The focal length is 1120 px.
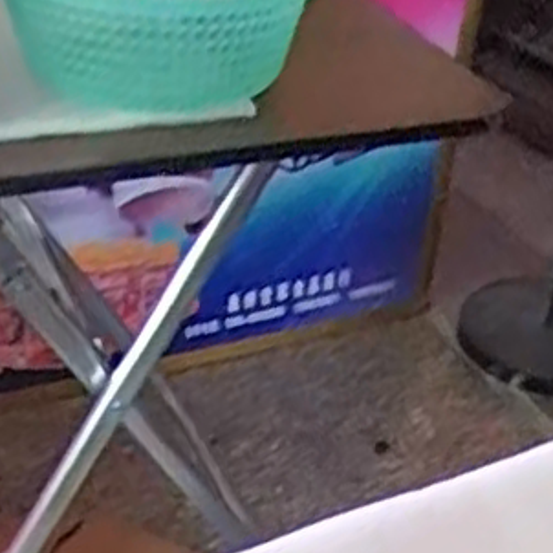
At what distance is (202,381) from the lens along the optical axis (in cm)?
166.6

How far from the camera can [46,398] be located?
1.545m

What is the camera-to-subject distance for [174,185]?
4.691 ft

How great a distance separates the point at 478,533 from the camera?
1.218 ft

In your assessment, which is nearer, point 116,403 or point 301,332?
point 116,403

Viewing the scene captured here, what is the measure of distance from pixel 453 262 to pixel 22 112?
1.174 metres

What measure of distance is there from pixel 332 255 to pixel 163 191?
355 millimetres

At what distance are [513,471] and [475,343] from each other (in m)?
1.485

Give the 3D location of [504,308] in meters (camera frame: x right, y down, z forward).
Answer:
(0.371, 0.053, 1.850)

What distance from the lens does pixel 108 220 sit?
4.747 ft

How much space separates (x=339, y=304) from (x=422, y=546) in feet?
4.565

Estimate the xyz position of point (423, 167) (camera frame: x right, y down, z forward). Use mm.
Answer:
(217, -159, 1694)

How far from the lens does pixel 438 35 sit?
1690 millimetres

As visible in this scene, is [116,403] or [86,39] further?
[116,403]

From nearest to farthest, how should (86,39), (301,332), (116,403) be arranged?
(86,39)
(116,403)
(301,332)

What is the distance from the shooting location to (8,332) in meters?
1.495

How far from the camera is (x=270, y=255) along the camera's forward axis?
1650 millimetres

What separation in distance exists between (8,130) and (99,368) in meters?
0.296

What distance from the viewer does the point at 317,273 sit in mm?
1710

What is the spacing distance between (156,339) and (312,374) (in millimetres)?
803

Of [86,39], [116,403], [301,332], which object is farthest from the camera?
[301,332]

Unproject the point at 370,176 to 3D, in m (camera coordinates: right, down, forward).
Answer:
(0.135, -0.142, 1.647)
